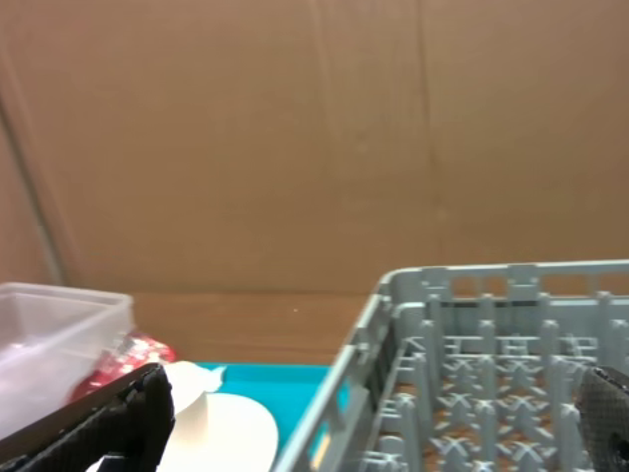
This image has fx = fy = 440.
From the fingertips, how far forward (along the gripper axis) is the rack at pixel (554,340)? Give it in m. Answer in JSON. Answer: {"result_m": 0.285}
Gripper needs to go left or right to reach the rack at pixel (554,340)? Answer in JSON. Answer: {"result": "right"}
